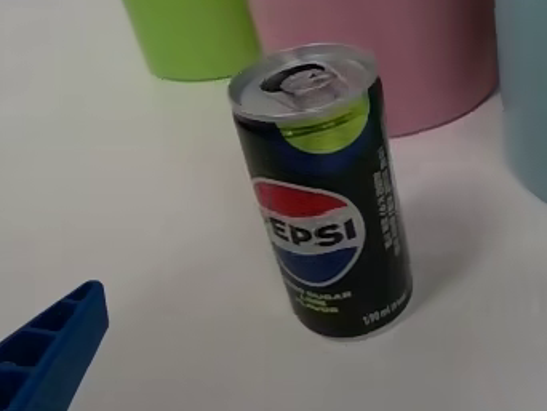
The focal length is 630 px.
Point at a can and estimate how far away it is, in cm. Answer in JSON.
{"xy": [314, 139], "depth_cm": 19.8}
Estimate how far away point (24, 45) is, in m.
0.633
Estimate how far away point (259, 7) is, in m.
0.356
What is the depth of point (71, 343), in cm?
11.8
